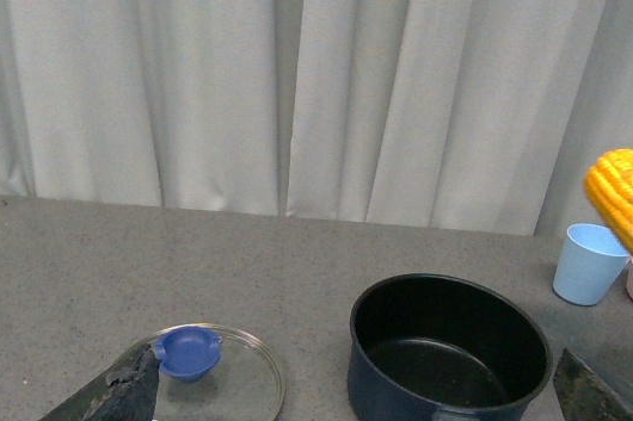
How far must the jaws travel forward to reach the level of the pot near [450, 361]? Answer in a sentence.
The approach depth from the fingertips to the pot is about 29.2 centimetres.

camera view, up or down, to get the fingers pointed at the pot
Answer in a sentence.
For the jaws to point directly at the pot, the camera frame direction is down.

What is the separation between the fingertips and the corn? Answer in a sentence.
The corn lies roughly 34.6 centimetres from the fingertips.

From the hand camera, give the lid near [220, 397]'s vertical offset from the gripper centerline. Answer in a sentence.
In the end effector frame, the vertical misalignment between the approach axis and the lid near [220, 397] is 24.5 centimetres down.

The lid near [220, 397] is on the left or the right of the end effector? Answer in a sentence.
Horizontally, the lid near [220, 397] is offset from the gripper to the left.

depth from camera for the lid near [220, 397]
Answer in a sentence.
The distance between the camera and the lid near [220, 397] comes out to 43.2 centimetres.

